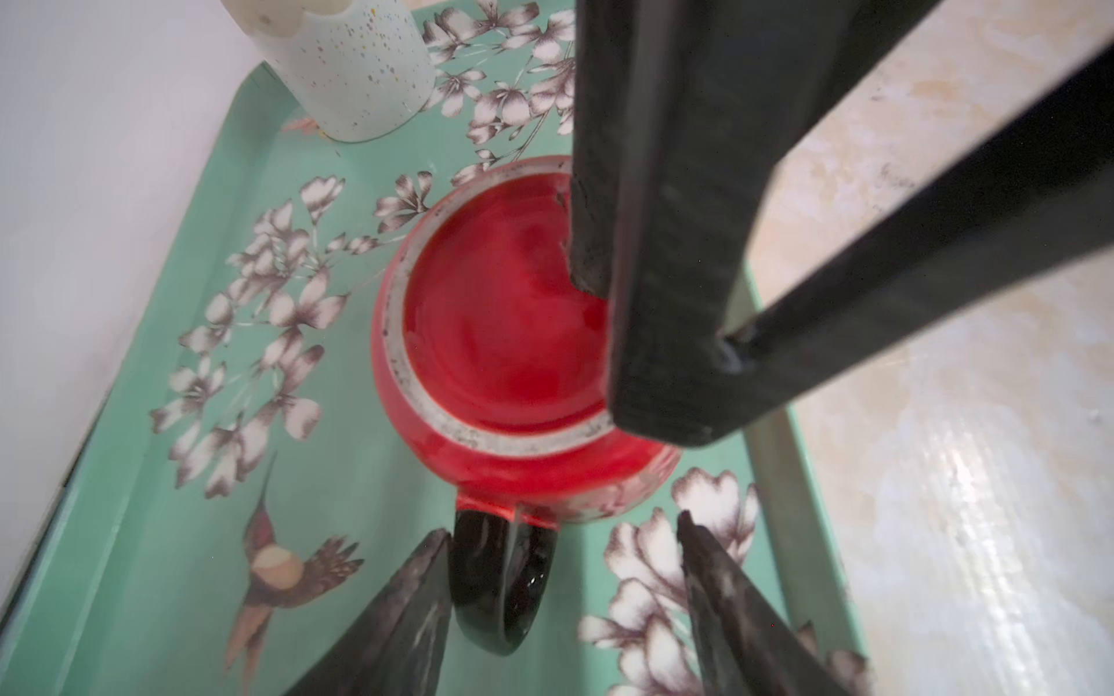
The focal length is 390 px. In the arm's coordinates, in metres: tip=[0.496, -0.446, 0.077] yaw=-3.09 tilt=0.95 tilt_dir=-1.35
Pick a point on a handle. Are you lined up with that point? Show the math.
Handle: at (505, 542)
Spot straight below the gripper: (594, 550)
Error right in the picture ≈ -0.007 m
Error up in the picture ≈ 0.002 m
Picture right, in the arm's axes = (cos(yaw), sin(yaw)) = (cos(-3.09), sin(-3.09)) = (-0.999, -0.052)
Picture up, in the arm's axes = (-sin(yaw), cos(yaw)) = (0.052, -0.999)
Move = error right × picture right + error up × picture up = -0.007 × (-0.999, -0.052) + 0.002 × (0.052, -0.999) = (0.007, -0.002) m
Goal = tip + move = (0.496, -0.446) + (0.007, -0.002) = (0.503, -0.448) m
Length of the move = √(0.007² + (-0.002)²) = 0.007 m
Lined up (within 0.02 m)? 0.007 < 0.02, so yes
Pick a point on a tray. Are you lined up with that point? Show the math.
Tray: at (122, 619)
Spot straight below the gripper: (594, 550)
Error right in the picture ≈ -0.201 m
Error up in the picture ≈ -0.024 m
Picture right, in the arm's axes = (cos(yaw), sin(yaw)) = (cos(-3.09), sin(-3.09)) = (-0.999, -0.052)
Picture up, in the arm's axes = (-sin(yaw), cos(yaw)) = (0.052, -0.999)
Move = error right × picture right + error up × picture up = -0.201 × (-0.999, -0.052) + (-0.024) × (0.052, -0.999) = (0.200, 0.034) m
Goal = tip + move = (0.496, -0.446) + (0.200, 0.034) = (0.696, -0.412) m
Length of the move = √(0.200² + 0.034²) = 0.203 m
Lined up (within 0.02 m)? 0.203 ≥ 0.02, so no
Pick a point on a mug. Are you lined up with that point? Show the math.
Mug: at (489, 337)
Spot straight below the gripper: (594, 550)
Error right in the picture ≈ -0.009 m
Error up in the picture ≈ 0.041 m
Picture right, in the arm's axes = (cos(yaw), sin(yaw)) = (cos(-3.09), sin(-3.09)) = (-0.999, -0.052)
Picture up, in the arm's axes = (-sin(yaw), cos(yaw)) = (0.052, -0.999)
Move = error right × picture right + error up × picture up = -0.009 × (-0.999, -0.052) + 0.041 × (0.052, -0.999) = (0.011, -0.040) m
Goal = tip + move = (0.496, -0.446) + (0.011, -0.040) = (0.507, -0.486) m
Length of the move = √(0.011² + (-0.040)²) = 0.041 m
Lined up (within 0.02 m)? 0.041 ≥ 0.02, so no
